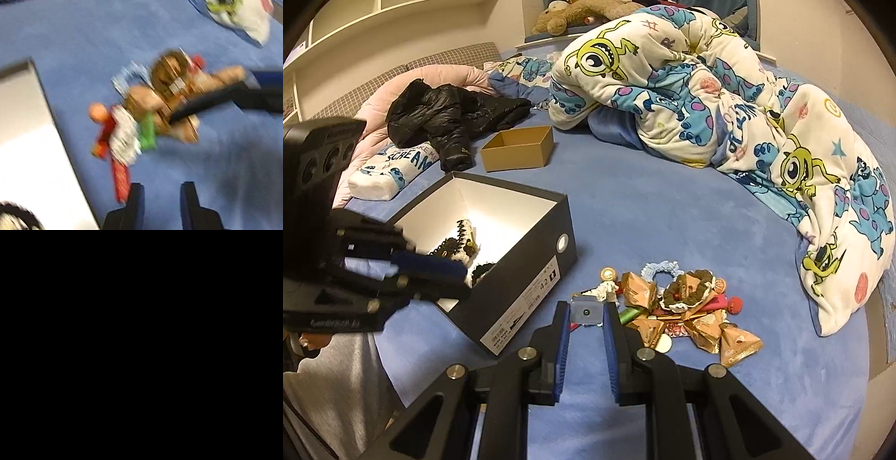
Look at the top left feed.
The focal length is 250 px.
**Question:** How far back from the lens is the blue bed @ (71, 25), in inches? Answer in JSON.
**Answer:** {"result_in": 19}

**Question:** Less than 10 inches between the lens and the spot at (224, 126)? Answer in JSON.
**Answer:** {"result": false}

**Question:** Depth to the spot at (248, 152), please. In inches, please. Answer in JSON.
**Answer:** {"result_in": 13}

